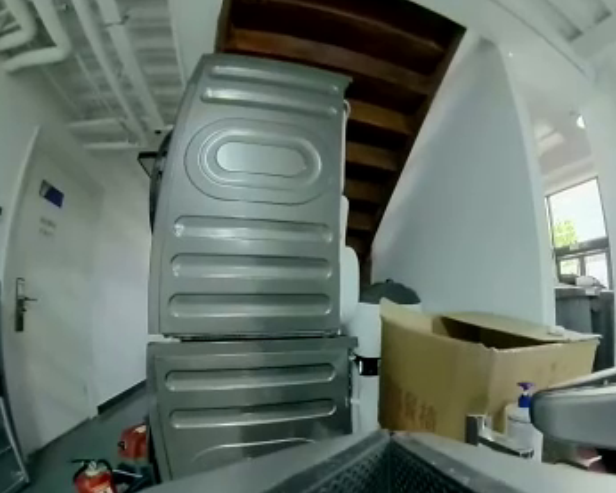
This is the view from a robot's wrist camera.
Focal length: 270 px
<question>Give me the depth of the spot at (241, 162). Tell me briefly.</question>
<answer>Its depth is about 71.9 centimetres.</answer>
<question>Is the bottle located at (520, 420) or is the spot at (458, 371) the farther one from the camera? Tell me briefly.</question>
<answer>The spot at (458, 371).</answer>
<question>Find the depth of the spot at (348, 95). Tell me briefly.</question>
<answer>159.5 centimetres from the camera.</answer>
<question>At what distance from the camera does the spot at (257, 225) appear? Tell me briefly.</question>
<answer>It's 69.0 centimetres away.</answer>
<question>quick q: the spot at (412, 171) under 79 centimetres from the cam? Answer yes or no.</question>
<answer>no</answer>
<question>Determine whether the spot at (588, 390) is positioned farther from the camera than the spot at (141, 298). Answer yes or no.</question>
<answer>no</answer>
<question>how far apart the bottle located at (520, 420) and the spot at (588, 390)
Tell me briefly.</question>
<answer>Around 47.8 centimetres.</answer>
